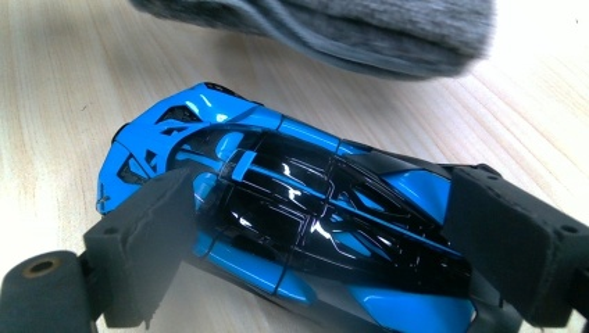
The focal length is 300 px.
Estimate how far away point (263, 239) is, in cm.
9.6
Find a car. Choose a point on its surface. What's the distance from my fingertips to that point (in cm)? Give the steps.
Where the fingertips would meet: pixel (317, 183), depth ≈ 11.2 cm
Car: pixel (320, 207), depth ≈ 9.8 cm
Forward = object depth - fingertip depth = 9.8 - 11.2 = -1.4 cm
Right of the fingertips ≈ 0.0 cm
Down from the fingertips ≈ 0.7 cm
Distance = √(forward² + right² + down²) = √((-1.4)² + 0.0² + 0.7²) = 1.6 cm
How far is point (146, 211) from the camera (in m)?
0.066
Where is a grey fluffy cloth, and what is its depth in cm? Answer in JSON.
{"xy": [397, 38], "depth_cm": 10.6}
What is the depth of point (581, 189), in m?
0.137
